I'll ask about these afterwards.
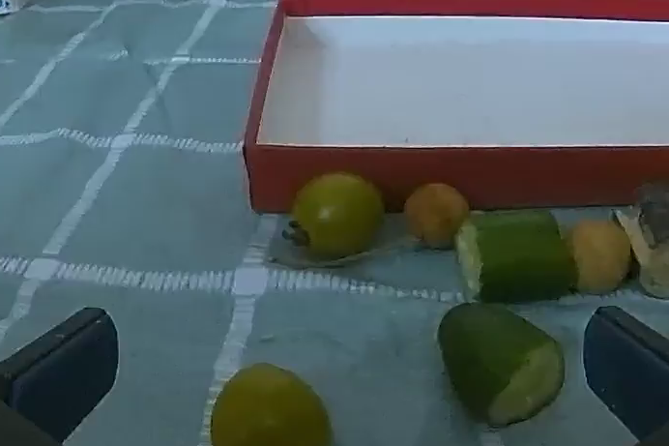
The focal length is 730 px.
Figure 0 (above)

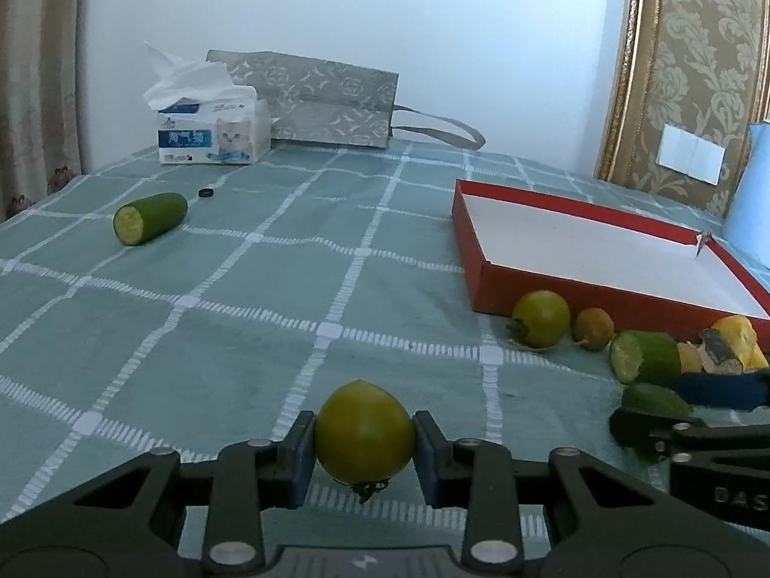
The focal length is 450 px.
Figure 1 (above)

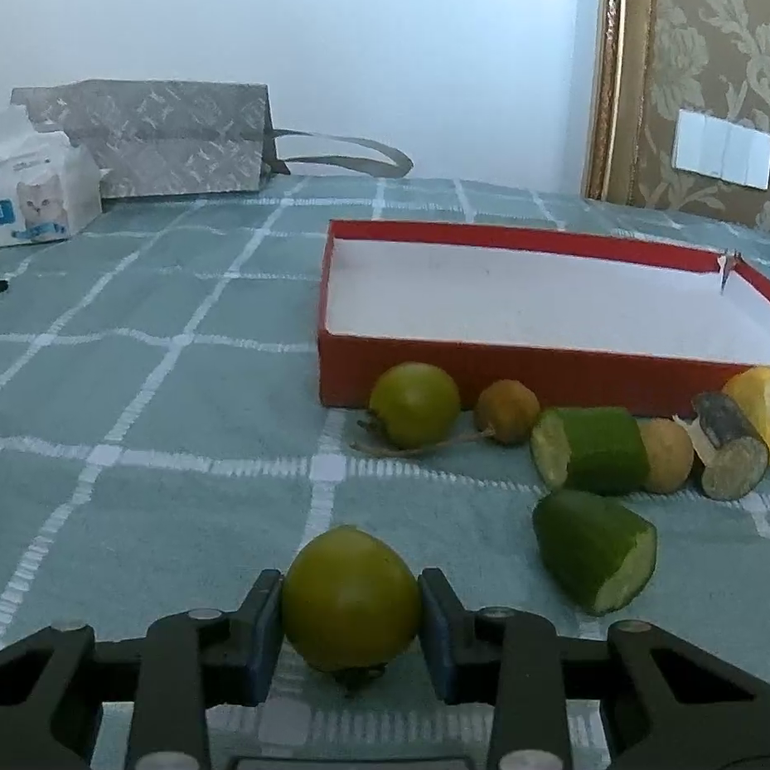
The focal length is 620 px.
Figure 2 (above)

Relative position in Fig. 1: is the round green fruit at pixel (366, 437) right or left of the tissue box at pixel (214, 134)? Right.
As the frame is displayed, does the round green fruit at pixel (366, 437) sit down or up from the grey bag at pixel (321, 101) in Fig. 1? Down.
